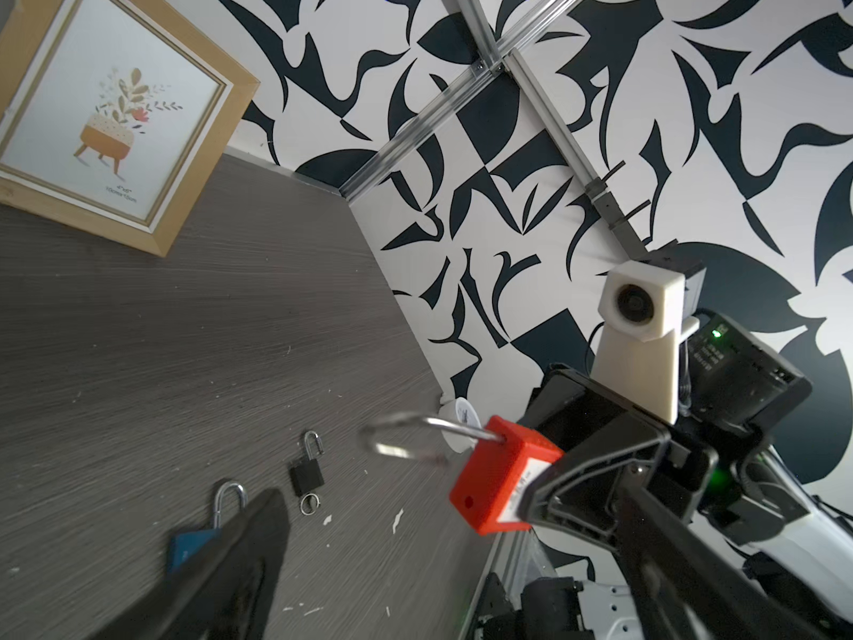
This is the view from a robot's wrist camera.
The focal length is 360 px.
Q: For alignment with the gripper, which side of the frame should the small black padlock @ 305,474 be shifted toward?
A: Right.
Q: Horizontally in the photo, is the path from the small black padlock @ 305,474 to the red ribbed plastic padlock @ 505,465 to the right or to the left?
A: Right.
Q: For the small black padlock @ 305,474 to reach the red ribbed plastic padlock @ 505,465, which depth direction relative to the camera is needed: farther or closer?
A: Closer.
